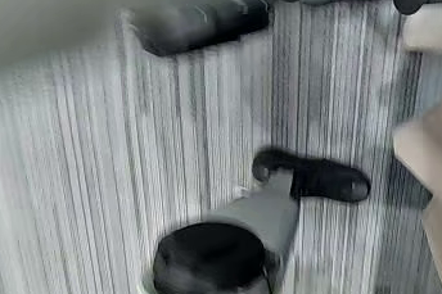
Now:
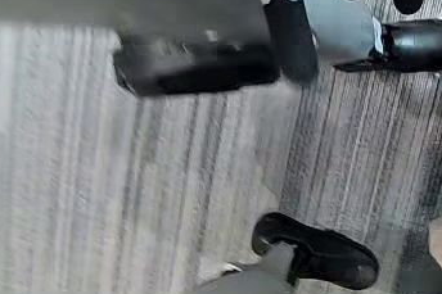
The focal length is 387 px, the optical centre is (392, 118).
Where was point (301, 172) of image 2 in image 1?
[286, 106]
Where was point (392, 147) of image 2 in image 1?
[366, 72]
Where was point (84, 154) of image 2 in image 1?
[81, 113]
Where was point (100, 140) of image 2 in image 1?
[93, 98]
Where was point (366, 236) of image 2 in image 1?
[355, 158]
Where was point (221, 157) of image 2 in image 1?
[210, 100]
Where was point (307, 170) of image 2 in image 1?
[292, 103]
